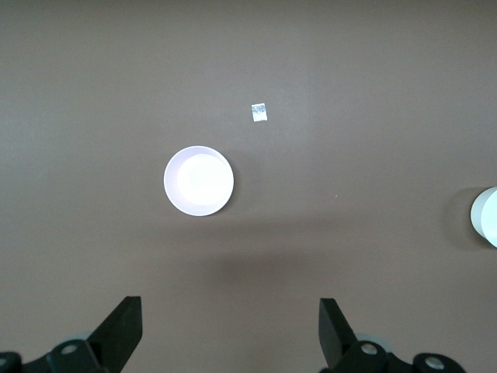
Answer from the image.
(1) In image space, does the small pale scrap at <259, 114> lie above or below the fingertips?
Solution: above
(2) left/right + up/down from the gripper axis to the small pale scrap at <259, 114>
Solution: 2.5 cm to the right; 16.2 cm up
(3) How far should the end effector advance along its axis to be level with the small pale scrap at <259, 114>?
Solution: roughly 38.5 cm
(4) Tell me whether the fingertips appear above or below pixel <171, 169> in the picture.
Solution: below
